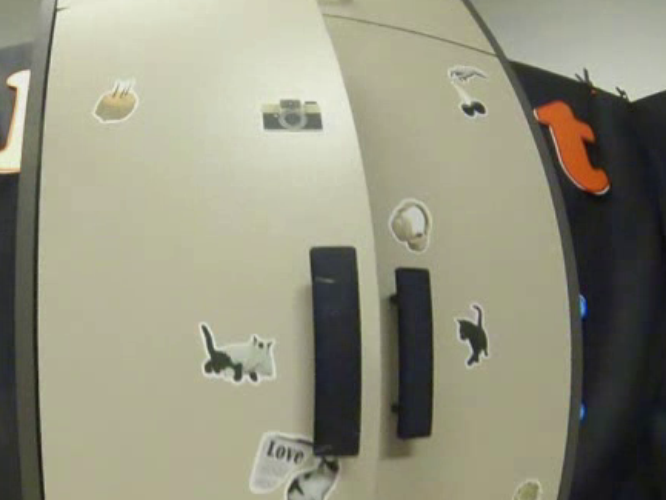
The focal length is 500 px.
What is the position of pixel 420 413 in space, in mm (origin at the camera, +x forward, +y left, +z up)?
(363, -74, -135)

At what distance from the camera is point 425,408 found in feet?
1.20

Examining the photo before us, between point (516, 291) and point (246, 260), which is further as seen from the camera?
point (516, 291)

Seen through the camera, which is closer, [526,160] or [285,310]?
[285,310]

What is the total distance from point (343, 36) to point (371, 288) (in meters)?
0.34

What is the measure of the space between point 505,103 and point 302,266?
1.279ft

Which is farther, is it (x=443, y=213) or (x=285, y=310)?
(x=443, y=213)

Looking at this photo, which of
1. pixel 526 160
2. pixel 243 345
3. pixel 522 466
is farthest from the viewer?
pixel 526 160

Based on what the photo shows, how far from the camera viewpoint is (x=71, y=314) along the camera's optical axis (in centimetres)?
28.2

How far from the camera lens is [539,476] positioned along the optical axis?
1.417 ft

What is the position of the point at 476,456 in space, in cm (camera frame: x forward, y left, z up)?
(40.9, -14.6, -19.7)

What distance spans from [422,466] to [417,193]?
27.2cm

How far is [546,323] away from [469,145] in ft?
0.69

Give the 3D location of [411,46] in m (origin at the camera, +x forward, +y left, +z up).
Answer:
(0.529, -0.114, 0.270)

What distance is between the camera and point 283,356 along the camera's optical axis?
1.000 feet

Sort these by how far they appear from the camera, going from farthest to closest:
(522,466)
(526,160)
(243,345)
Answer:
(526,160) > (522,466) > (243,345)

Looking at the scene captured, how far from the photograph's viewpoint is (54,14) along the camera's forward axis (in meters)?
0.35

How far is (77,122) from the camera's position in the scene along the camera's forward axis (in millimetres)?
325

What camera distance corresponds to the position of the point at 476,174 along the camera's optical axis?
1.600 feet

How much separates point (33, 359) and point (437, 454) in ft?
1.13

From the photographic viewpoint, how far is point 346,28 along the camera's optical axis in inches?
20.18

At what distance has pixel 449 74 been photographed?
0.53 metres

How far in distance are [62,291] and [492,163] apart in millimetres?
433
